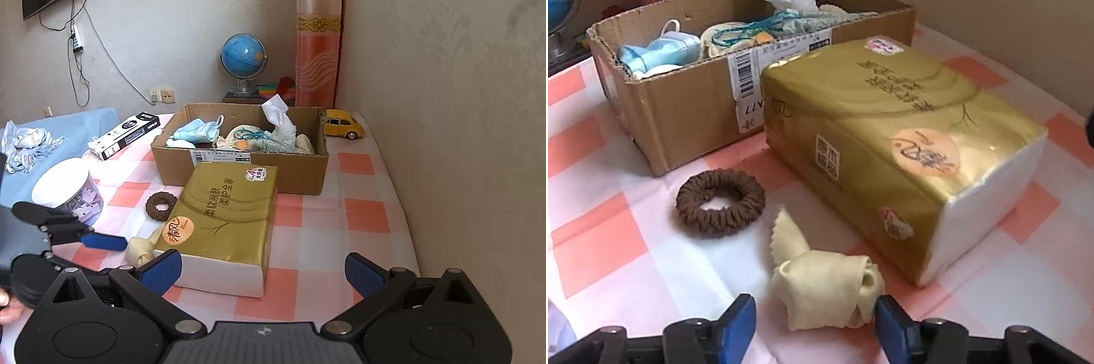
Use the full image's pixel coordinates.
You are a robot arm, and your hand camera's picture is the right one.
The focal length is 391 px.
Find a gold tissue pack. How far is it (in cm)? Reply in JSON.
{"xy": [899, 152], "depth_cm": 15.3}
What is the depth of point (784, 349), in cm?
15.9
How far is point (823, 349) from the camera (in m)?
0.159
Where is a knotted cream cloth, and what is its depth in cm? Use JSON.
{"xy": [826, 286], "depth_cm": 14.2}
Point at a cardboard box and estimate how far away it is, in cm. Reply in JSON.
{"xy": [694, 110], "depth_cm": 21.2}
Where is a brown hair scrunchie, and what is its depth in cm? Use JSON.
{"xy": [721, 201], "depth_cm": 21.2}
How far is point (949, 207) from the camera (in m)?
0.138
